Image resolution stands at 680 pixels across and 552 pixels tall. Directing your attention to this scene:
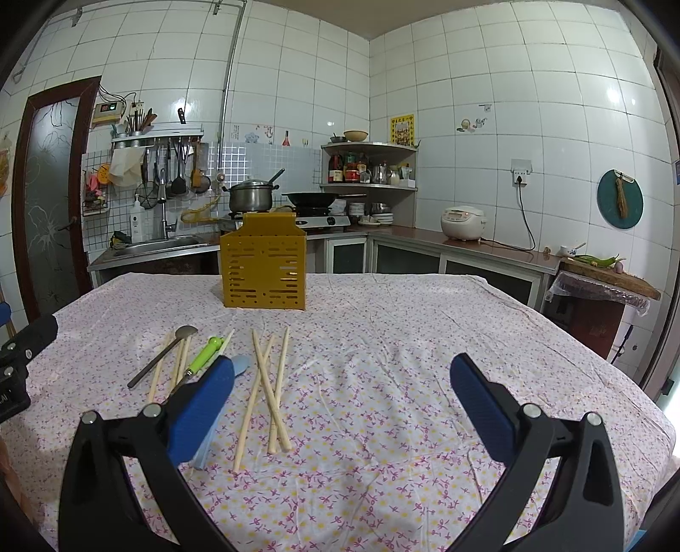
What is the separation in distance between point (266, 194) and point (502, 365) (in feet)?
4.37

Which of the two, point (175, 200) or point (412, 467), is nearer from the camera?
point (412, 467)

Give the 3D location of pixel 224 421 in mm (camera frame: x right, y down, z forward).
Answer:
(-108, 132, 200)

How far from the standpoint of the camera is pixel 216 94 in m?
1.27

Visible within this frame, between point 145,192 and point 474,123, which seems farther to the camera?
point 474,123

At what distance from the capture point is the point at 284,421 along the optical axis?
210 mm

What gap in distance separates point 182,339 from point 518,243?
175.1 centimetres

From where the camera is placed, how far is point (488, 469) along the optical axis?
0.14 meters

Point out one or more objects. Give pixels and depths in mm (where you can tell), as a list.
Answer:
- green handle (204, 357): 281 mm
- grey metal spoon (164, 355): 276 mm
- pale blue spoon (238, 367)
- pink floral cloth (404, 340): 359 mm
- yellow slotted utensil holder (264, 268): 437 mm
- rice cooker (463, 223): 1326 mm

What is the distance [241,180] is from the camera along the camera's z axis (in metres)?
1.56

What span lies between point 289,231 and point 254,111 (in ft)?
5.01

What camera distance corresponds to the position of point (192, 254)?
107.0 centimetres

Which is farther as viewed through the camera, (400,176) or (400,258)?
(400,176)

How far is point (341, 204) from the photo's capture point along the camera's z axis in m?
1.94

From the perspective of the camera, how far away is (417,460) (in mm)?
165

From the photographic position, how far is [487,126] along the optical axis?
1.35 m

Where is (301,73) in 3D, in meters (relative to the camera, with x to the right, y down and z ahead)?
(-0.313, -1.623, 1.580)

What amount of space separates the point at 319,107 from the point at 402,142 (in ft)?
2.43
